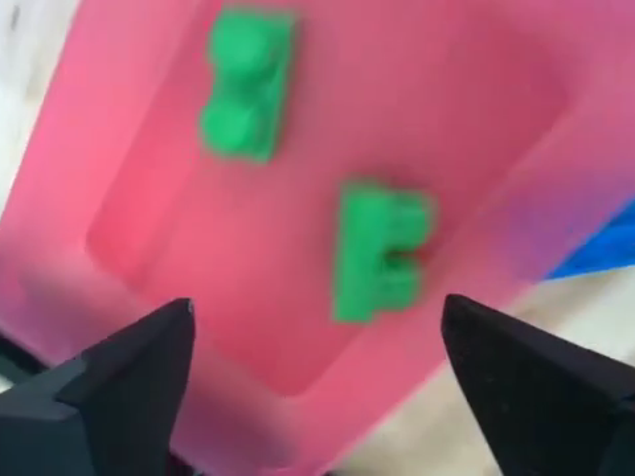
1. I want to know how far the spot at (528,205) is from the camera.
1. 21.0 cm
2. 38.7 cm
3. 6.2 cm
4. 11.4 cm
1. 21.0 cm
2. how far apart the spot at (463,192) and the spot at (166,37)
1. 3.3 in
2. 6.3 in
2. 6.3 in
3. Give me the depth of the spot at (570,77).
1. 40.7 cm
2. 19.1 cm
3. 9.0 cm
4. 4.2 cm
2. 19.1 cm
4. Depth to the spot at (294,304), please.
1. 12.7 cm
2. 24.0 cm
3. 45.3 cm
2. 24.0 cm
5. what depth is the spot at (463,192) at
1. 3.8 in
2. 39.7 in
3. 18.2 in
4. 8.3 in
4. 8.3 in
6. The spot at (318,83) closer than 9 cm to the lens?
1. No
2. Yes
1. No
